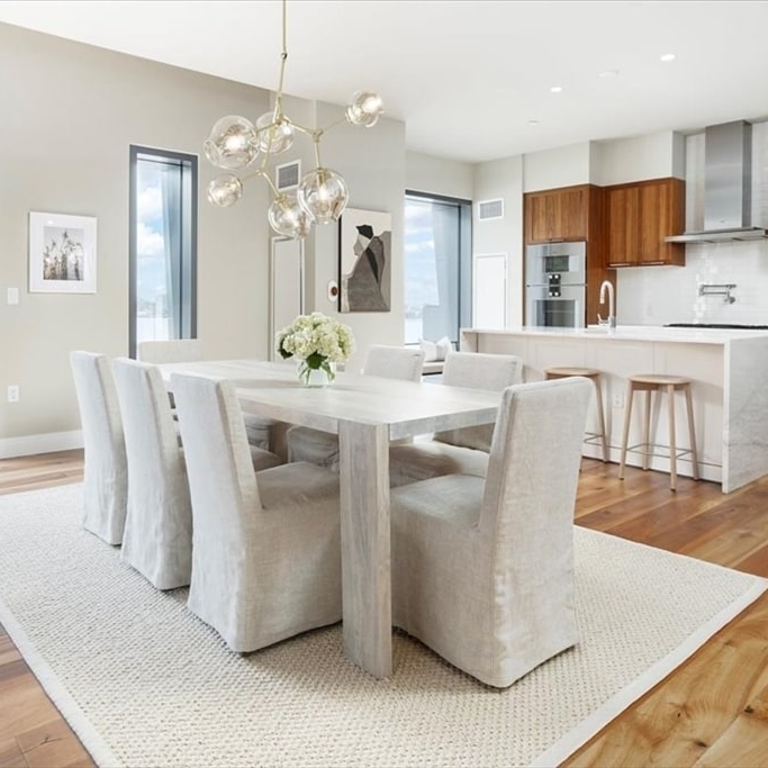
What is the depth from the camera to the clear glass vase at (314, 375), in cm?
298.2
